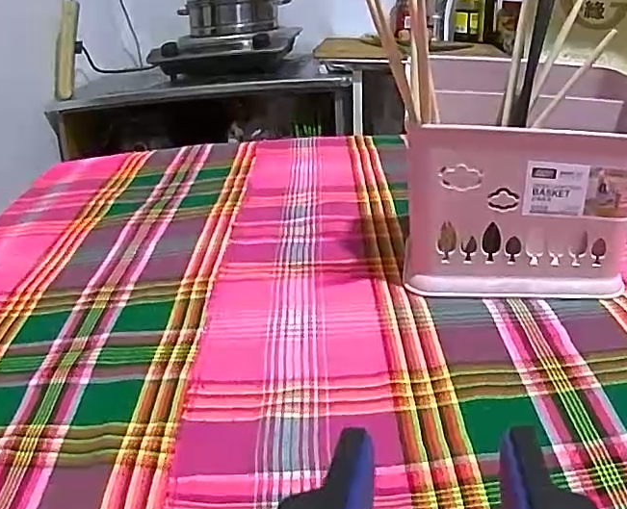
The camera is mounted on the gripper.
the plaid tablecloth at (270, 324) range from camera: 34 cm
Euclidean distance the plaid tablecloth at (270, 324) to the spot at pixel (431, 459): 14 cm
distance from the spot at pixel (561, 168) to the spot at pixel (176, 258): 28 cm
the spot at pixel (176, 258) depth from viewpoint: 44 cm
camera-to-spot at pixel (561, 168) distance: 32 cm
